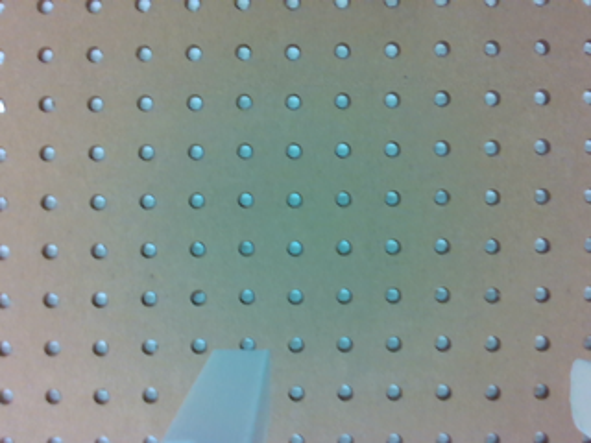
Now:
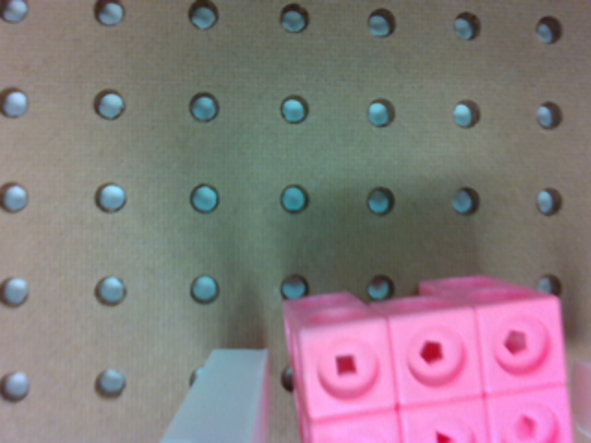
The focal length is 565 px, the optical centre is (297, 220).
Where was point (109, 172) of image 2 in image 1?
out of view
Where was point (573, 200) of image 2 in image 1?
out of view
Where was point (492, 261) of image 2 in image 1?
out of view
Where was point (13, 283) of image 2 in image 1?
out of view
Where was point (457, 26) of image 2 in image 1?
out of view
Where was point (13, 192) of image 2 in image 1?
out of view
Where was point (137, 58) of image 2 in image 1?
out of view
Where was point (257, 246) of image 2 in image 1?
out of view
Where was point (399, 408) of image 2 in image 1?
out of view
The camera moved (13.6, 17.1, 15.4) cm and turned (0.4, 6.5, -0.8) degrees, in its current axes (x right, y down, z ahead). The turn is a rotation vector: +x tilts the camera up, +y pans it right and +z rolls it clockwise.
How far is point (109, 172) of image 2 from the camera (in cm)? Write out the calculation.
Match in image 1: out of view, so can't triangulate
Estimated depth: about 14.5 cm
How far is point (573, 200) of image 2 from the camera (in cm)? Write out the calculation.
Match in image 1: out of view, so can't triangulate
Estimated depth: about 15.9 cm
